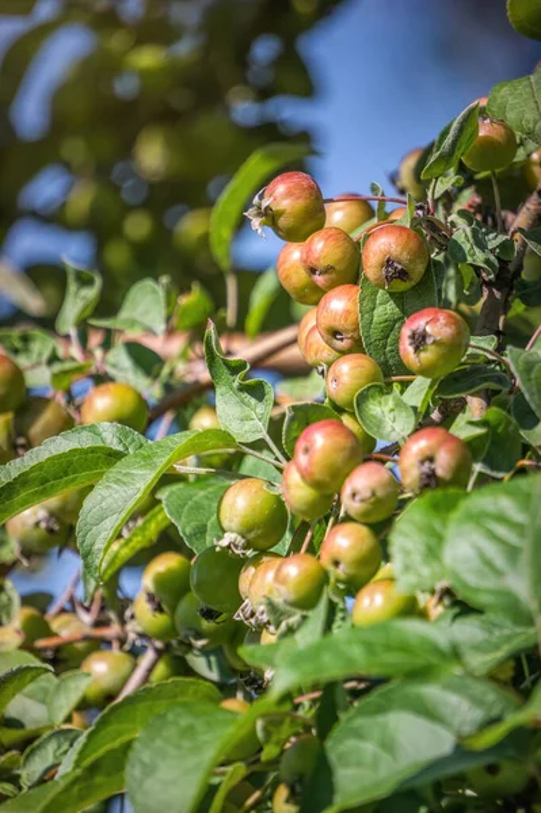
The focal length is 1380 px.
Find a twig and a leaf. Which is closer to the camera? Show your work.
Twig: pixel (141, 671), depth ≈ 72.8 cm
Leaf: pixel (365, 655), depth ≈ 45.6 cm
Depths: 45.6 < 72.8
Answer: leaf
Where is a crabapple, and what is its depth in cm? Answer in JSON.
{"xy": [289, 207], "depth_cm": 60.9}
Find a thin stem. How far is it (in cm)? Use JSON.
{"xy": [496, 202], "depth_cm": 62.8}
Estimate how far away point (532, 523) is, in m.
0.460
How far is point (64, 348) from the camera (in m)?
0.867
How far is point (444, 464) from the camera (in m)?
0.512
